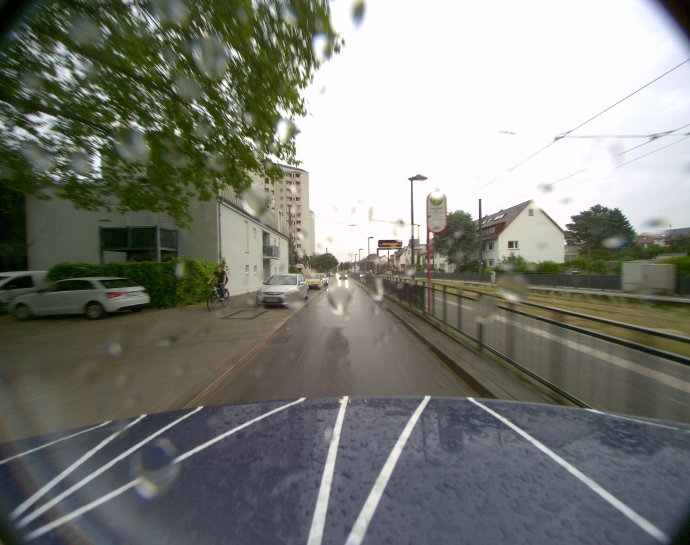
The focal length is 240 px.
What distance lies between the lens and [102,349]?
5.32 m

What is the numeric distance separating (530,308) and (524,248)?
35.5 m

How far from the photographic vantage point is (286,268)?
28.7 metres

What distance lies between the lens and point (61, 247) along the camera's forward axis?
43.9 feet

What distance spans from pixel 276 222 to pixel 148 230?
1372cm

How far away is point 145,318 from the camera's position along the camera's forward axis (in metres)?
8.48

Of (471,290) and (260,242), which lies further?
(260,242)

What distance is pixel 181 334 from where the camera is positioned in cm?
651

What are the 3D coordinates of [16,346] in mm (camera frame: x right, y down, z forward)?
(-7498, 1627, 5511)

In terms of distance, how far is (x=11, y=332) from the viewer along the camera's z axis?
7241mm

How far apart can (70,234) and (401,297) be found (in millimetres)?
18027

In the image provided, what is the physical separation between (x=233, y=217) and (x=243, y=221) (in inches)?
52.9

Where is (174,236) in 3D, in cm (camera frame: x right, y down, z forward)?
(-944, -209, 1328)

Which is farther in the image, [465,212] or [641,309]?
[465,212]

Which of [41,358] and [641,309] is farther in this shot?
[641,309]

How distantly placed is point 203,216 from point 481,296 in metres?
16.4

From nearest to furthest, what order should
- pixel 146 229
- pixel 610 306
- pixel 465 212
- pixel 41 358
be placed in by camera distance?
pixel 41 358 < pixel 610 306 < pixel 146 229 < pixel 465 212

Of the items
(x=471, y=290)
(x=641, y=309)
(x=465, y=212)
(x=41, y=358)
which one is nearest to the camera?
(x=41, y=358)

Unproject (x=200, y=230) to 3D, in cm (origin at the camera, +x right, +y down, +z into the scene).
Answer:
(-850, -262, 1410)

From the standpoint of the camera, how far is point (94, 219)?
1333cm

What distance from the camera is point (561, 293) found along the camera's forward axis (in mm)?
12979

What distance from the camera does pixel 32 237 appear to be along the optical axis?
13337 millimetres

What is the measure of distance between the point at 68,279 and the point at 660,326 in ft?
68.1
